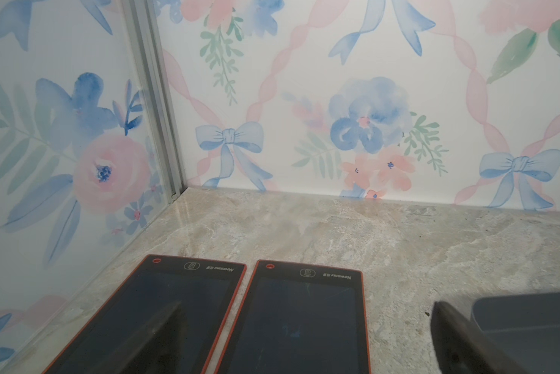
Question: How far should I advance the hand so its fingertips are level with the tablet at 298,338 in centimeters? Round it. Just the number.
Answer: 10

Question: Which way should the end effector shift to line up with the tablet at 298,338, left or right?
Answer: left

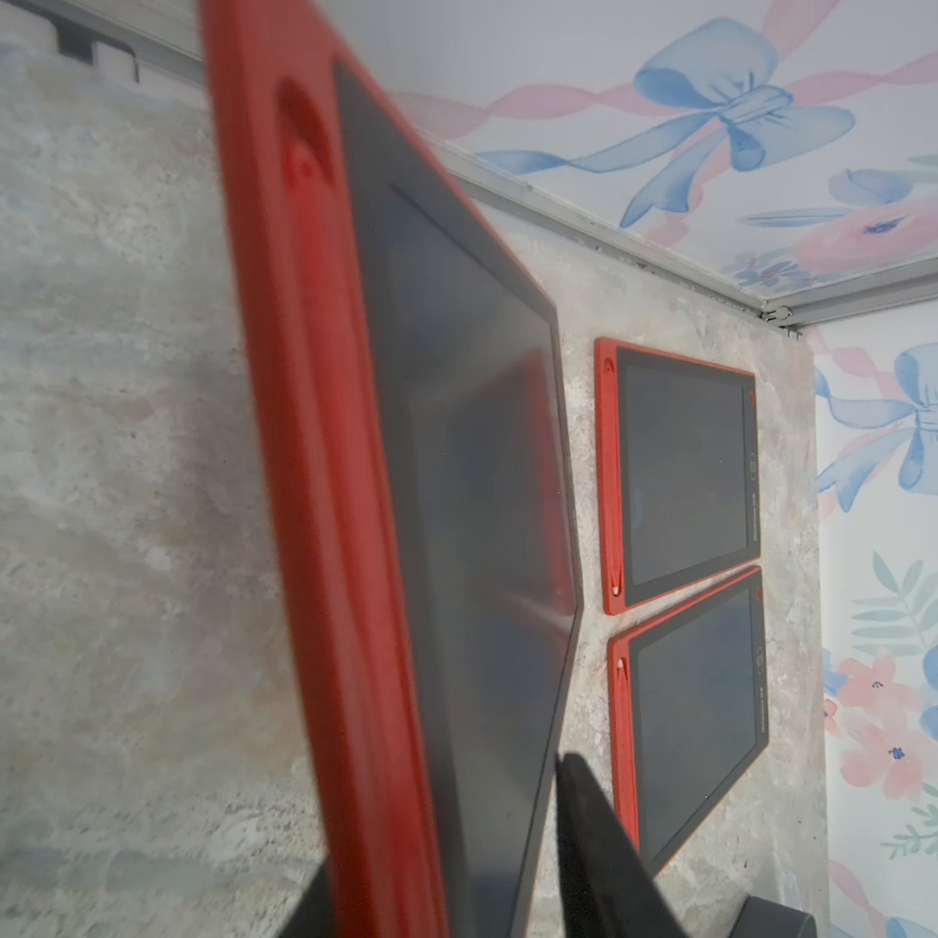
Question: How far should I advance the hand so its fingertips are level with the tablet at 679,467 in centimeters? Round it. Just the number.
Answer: 25

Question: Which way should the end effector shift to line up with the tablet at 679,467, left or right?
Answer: right

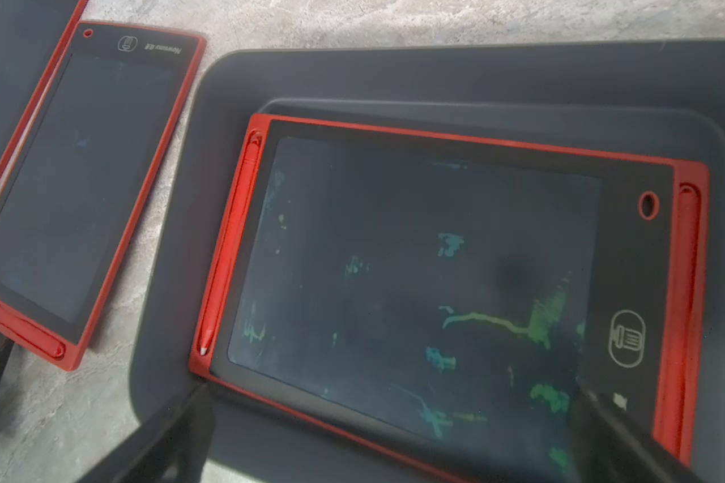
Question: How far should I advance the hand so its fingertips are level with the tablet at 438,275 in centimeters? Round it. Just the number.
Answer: 8

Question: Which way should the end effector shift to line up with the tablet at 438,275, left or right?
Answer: right

